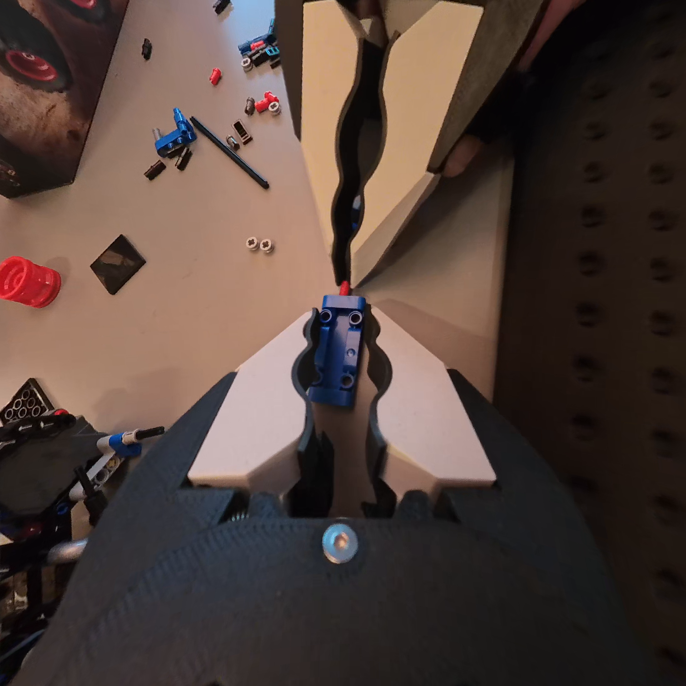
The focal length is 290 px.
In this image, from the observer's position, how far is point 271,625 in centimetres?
4.1

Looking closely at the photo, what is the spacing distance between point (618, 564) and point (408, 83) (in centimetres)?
17.2

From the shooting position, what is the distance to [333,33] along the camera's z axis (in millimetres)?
100

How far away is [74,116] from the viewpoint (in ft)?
0.75

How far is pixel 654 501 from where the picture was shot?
9.5 centimetres

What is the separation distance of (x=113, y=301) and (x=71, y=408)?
7.2 cm

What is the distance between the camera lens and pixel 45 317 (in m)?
0.20

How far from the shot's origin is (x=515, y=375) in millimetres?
121

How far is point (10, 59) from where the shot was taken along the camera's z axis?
0.626ft

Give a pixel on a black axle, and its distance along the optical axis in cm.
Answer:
(228,152), 19.4 cm

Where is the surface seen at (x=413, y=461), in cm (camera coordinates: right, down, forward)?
(1.6, 2.7, 6.6)

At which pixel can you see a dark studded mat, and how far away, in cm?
[612,334], 10.9 cm

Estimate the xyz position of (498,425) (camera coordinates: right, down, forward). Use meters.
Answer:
(0.041, 0.021, 0.075)

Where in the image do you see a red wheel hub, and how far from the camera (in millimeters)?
(28,282), 190 millimeters

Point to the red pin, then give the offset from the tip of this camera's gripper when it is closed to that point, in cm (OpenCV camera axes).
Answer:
[344,286], offset (0.1, -1.4, 0.1)

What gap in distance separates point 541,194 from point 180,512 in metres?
0.17

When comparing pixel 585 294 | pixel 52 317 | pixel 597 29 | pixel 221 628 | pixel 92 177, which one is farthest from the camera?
pixel 92 177

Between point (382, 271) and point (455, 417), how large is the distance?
99 mm

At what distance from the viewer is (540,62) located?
0.15 metres

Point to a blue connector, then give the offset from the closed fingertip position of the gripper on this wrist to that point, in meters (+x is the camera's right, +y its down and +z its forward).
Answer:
(172, 135), offset (-0.122, -0.132, 0.054)

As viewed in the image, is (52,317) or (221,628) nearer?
(221,628)

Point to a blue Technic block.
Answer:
(338, 351)

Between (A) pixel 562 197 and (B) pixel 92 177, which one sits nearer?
(A) pixel 562 197
